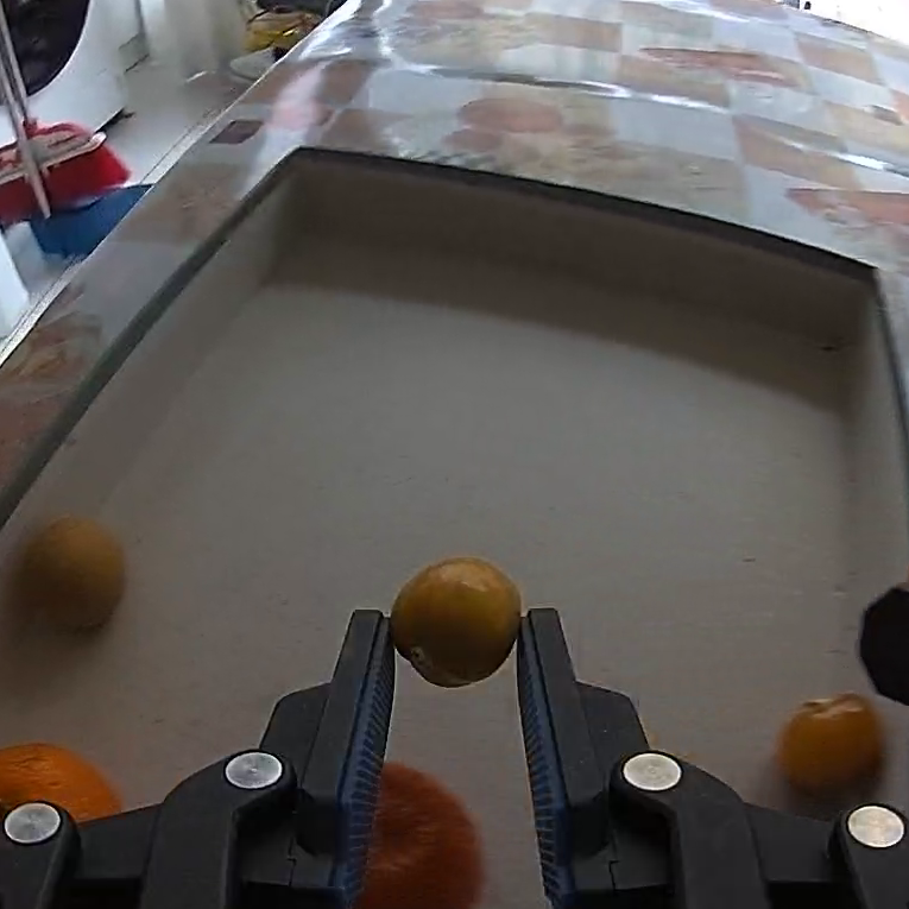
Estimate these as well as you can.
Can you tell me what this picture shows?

A two-jawed black gripper reaches over a shallow beige recess holding several round fruits, set in a surface with a patchwork-like pattern, with a red brush and something blue on the floor beyond.

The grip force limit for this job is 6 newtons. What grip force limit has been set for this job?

6 newtons

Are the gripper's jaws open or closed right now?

The jaws are partly open, with one on each side of a small round yellowish fruit.

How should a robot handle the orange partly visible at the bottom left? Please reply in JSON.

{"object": "orange at the bottom left", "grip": "gentle but steady", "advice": "Open the jaws wide, close them evenly around the middle, and avoid squeezing hard enough to bruise it."}

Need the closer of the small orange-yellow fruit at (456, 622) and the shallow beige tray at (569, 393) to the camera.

Of the small orange-yellow fruit at (456, 622) and the shallow beige tray at (569, 393), nearest the camera position is the small orange-yellow fruit.

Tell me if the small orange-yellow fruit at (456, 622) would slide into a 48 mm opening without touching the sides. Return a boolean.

True

